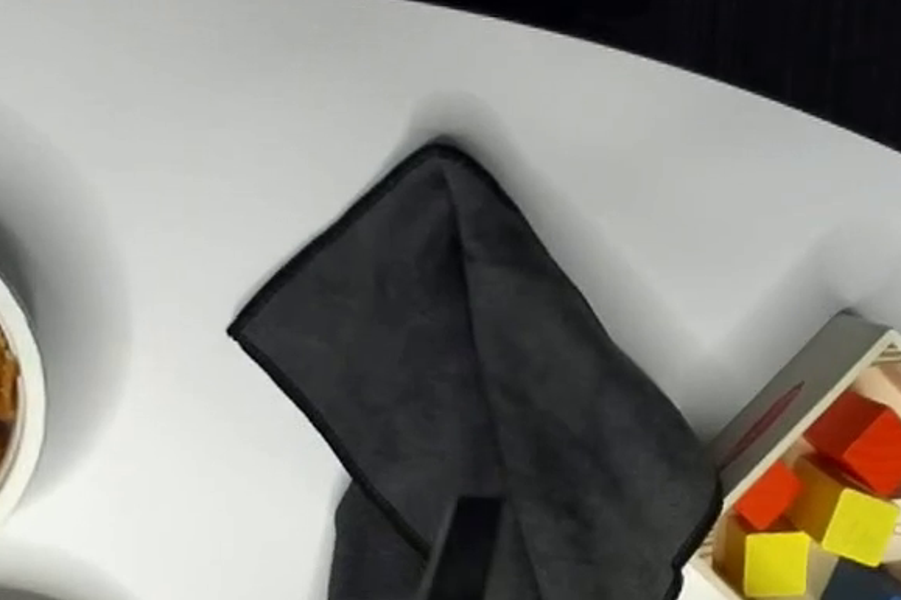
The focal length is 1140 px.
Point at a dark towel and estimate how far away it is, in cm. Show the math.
Location: (419, 328)
Edge pixels: (330, 586), (623, 354)
Span in pixels = √((623 - 330)² + (586 - 354)²) = 374 px
True span ≈ 17.0 cm
Depth = focal length · true span / span in pixels = 1140 · 17.0 / 374 = 51.8 cm
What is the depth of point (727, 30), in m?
1.222
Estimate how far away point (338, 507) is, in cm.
51.4
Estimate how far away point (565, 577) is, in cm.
50.5
